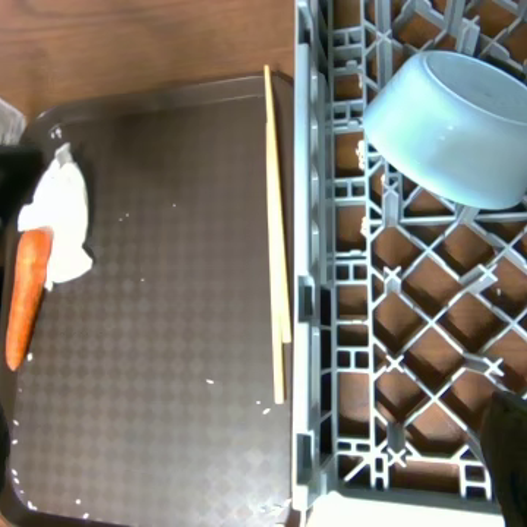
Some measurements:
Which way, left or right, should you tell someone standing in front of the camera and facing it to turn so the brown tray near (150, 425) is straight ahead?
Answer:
right
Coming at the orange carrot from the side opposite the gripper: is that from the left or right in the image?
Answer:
left
